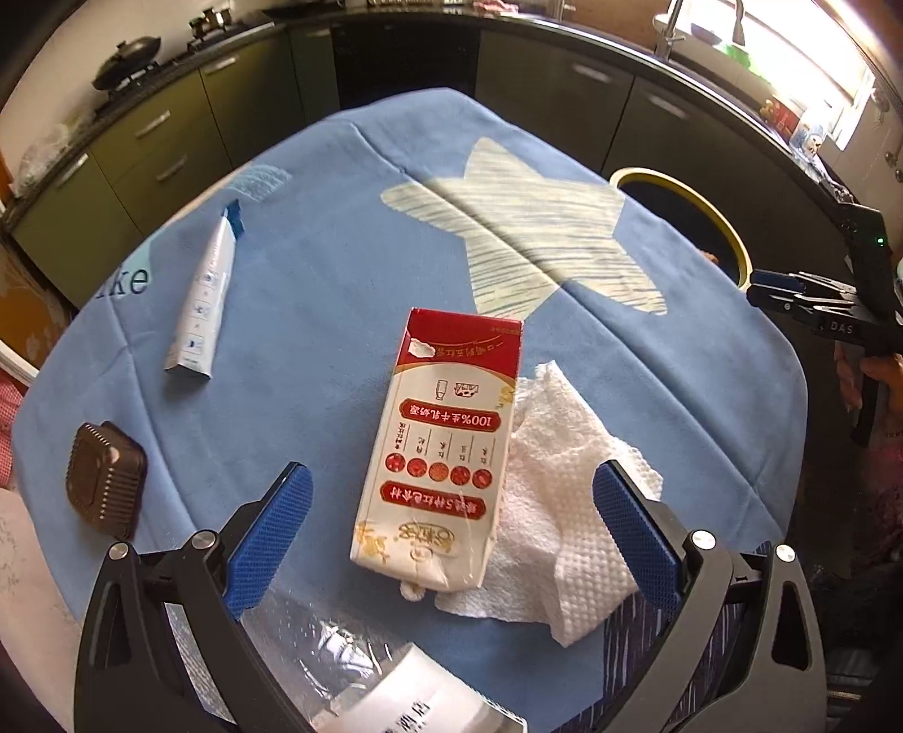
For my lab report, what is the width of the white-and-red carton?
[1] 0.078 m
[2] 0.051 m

2

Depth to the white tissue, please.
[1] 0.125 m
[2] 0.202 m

1

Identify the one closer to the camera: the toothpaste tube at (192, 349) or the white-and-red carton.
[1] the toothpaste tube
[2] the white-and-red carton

2

